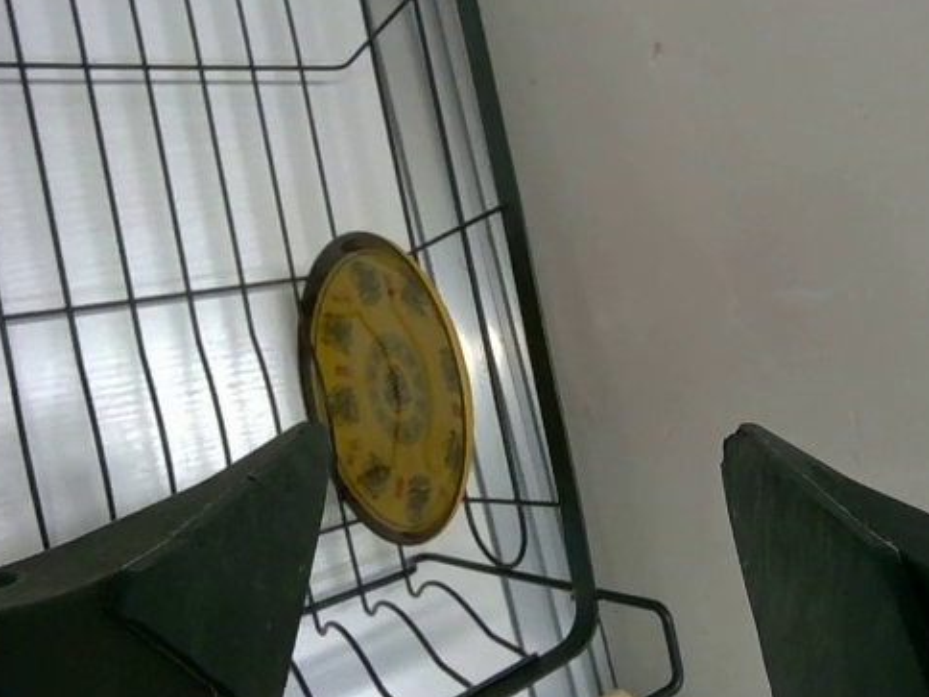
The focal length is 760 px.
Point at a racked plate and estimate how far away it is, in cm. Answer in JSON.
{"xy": [388, 386], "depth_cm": 36.6}
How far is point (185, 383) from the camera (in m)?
0.373
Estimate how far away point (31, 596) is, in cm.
6.8
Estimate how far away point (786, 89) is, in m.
0.319
